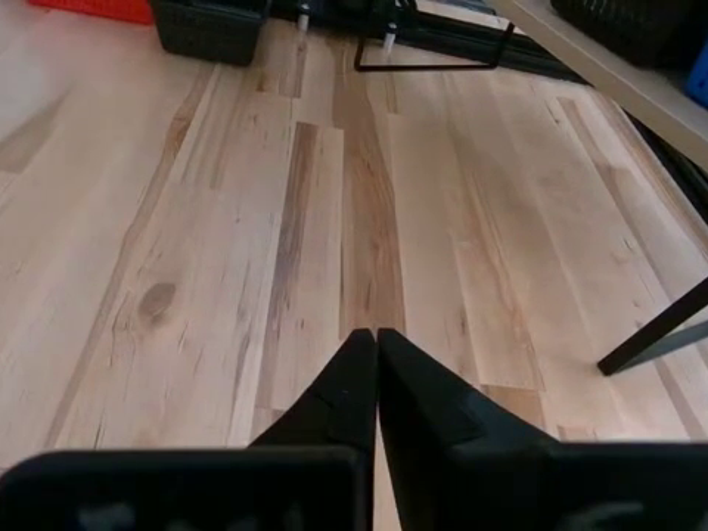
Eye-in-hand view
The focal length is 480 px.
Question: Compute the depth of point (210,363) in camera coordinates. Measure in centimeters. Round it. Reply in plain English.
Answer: The range from the camera to point (210,363) is 26 cm.

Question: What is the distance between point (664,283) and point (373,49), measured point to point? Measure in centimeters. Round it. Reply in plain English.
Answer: A straight line from point (664,283) to point (373,49) would be 40 cm long.

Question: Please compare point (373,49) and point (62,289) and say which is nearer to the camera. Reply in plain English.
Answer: Looking at point (373,49) and point (62,289), what sits nearer the lens is point (62,289).

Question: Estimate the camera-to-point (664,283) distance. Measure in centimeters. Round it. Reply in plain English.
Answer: Point (664,283) lies at roughly 40 cm from the camera.

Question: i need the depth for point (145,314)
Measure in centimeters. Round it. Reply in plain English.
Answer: Point (145,314) is at a depth of 27 cm.

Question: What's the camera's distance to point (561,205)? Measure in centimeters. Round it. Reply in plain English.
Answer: The estimated depth of point (561,205) from the camera is 44 cm.

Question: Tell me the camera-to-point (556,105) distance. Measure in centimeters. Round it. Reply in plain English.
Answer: Point (556,105) appears at a camera distance of 59 cm.

